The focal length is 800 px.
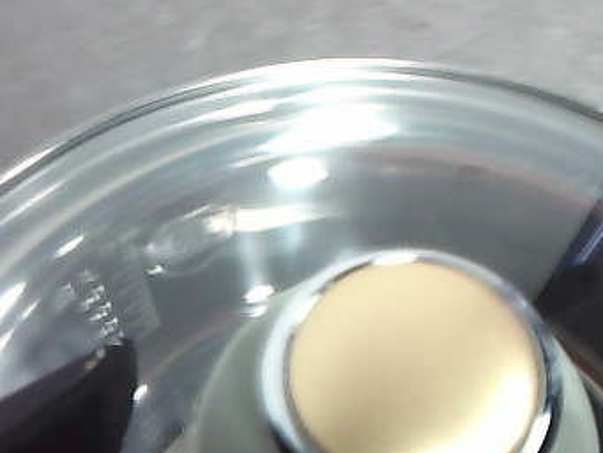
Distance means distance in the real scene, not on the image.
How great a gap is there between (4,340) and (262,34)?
10.59 inches

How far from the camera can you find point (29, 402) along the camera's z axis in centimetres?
11.1

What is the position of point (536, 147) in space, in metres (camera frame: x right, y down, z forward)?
(0.068, -0.023, 0.224)

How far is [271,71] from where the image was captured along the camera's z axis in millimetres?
231

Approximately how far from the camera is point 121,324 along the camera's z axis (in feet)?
0.74

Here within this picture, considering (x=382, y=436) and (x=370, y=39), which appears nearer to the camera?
(x=382, y=436)

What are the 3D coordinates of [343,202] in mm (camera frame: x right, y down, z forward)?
(12, -7, 234)

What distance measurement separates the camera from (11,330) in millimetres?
205

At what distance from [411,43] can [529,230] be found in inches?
8.84

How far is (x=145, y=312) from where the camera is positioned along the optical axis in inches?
9.05

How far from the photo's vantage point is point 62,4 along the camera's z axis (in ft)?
1.47

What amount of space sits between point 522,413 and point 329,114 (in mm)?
128

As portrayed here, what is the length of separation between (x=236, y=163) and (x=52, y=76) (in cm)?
22.7

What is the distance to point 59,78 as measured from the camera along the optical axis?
418mm

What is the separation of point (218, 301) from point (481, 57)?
24.9 cm

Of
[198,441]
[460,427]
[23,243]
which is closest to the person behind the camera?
[460,427]

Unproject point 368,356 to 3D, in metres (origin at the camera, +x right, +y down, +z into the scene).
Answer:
(0.011, 0.020, 0.126)

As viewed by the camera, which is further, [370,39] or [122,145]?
[370,39]

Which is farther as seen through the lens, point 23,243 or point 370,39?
point 370,39

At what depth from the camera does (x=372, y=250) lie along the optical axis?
237 mm

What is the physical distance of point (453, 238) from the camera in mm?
235

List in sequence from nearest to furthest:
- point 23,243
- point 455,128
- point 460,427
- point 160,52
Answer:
point 460,427 → point 23,243 → point 455,128 → point 160,52

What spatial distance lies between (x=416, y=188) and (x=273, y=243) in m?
0.04
